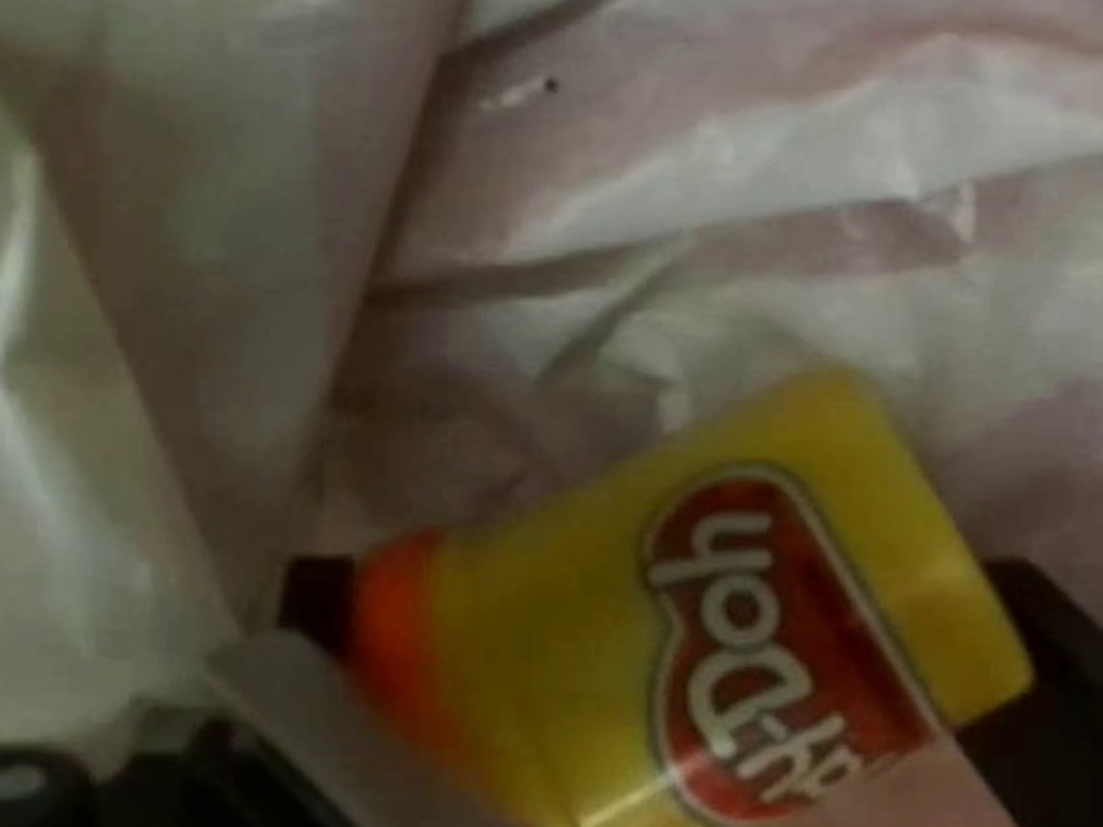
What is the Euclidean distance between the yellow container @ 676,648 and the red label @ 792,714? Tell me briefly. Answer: The 3D distance between the yellow container @ 676,648 and the red label @ 792,714 comes to 12mm.
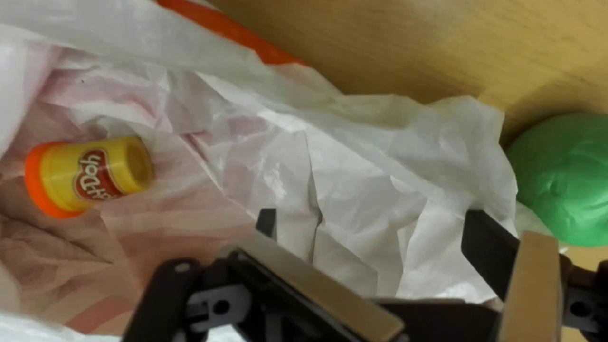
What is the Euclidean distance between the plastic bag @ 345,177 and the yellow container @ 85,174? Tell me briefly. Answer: The 3D distance between the plastic bag @ 345,177 and the yellow container @ 85,174 comes to 165mm.
